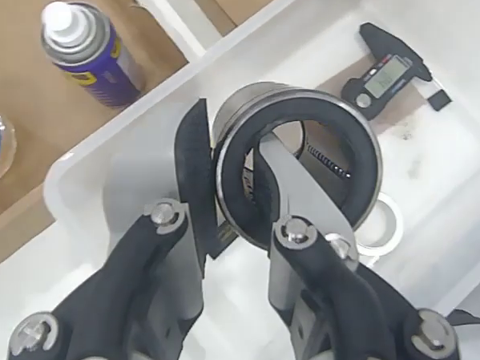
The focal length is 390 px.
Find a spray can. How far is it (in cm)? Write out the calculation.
Location: (82, 42)
Endpoints: (63, 70), (118, 35)
Apparent span = sqrt((118 - 63)^2 + (70 - 35)^2) = 65 px
Actual span ≈ 3.9 cm
Distance = focal length * actual span / apparent span = 390 * 3.9 / 65 = 23.4 cm
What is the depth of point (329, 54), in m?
0.330
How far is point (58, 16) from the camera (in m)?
0.211
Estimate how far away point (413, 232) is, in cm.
29.6
